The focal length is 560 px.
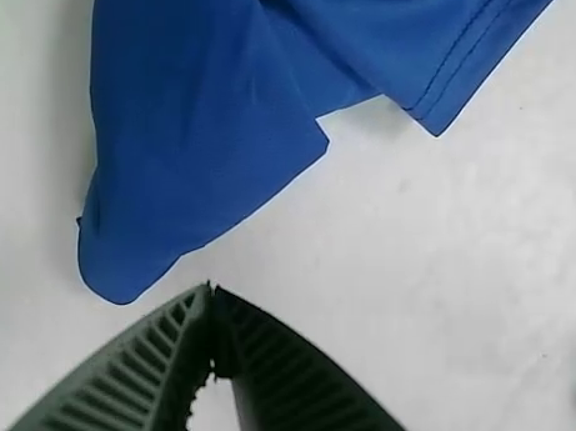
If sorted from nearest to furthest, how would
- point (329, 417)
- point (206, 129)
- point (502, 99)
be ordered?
point (329, 417) → point (206, 129) → point (502, 99)

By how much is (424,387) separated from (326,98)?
4.97 inches

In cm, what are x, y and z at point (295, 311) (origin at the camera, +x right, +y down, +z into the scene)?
(0.3, 4.1, 24.3)

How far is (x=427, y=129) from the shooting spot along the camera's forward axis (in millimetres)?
215

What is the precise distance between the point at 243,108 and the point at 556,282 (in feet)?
0.47

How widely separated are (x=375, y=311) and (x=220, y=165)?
0.10 meters

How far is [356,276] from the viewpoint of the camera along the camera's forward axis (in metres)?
0.24

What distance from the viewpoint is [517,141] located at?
22.8 cm

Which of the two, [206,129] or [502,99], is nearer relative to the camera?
[206,129]

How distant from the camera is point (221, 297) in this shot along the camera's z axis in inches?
4.97

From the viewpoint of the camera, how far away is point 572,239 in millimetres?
230

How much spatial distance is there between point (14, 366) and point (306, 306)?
0.14 m

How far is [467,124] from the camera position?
0.753 ft

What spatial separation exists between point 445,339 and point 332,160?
0.283 feet

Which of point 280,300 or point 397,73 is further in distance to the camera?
point 280,300

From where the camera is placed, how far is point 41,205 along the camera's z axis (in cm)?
25.0

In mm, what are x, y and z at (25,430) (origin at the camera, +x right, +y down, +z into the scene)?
(-39, 32, 83)

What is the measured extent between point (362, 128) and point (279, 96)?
0.191 ft

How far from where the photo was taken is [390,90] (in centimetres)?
20.5

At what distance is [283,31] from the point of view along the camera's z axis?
190 mm

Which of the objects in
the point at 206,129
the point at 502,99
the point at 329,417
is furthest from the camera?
the point at 502,99

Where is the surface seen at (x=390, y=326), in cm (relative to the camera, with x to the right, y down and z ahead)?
(4.2, 4.6, 24.0)

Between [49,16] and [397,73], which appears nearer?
[397,73]
